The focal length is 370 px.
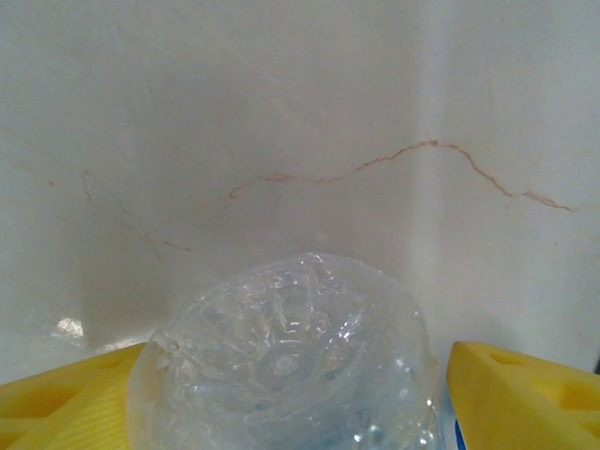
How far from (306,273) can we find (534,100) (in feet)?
0.30

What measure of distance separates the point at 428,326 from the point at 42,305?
0.390 feet

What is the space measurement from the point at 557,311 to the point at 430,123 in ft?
0.33

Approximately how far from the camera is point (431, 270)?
12.4 cm

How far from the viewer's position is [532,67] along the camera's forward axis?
11.3 cm

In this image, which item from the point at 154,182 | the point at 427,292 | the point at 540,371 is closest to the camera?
the point at 540,371

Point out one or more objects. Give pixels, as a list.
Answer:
- clear bottle [281, 366]

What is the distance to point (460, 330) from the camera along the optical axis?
0.448ft

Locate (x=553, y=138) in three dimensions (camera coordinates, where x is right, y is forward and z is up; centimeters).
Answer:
(8.5, 12.3, 2.9)

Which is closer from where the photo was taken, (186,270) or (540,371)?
(540,371)

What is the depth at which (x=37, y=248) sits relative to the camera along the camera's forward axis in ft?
0.29

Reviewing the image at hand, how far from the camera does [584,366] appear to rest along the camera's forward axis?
0.17 m

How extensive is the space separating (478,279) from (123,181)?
0.12 metres

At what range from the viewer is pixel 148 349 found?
0.284 ft

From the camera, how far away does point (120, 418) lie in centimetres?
7.3

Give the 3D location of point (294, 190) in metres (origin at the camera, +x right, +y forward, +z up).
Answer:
(-0.002, 0.103, 0.009)

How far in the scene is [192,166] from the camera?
0.09 metres
